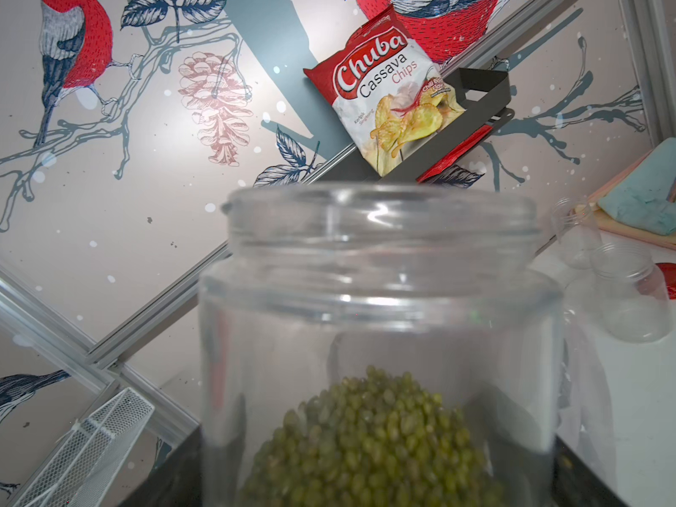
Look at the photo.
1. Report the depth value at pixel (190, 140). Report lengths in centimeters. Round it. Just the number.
51
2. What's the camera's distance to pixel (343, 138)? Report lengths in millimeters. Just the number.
542
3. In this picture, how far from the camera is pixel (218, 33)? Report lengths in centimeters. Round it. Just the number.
47
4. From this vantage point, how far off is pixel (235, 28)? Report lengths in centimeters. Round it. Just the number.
48
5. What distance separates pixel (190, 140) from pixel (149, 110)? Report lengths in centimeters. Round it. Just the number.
7
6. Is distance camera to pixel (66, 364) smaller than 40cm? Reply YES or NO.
NO
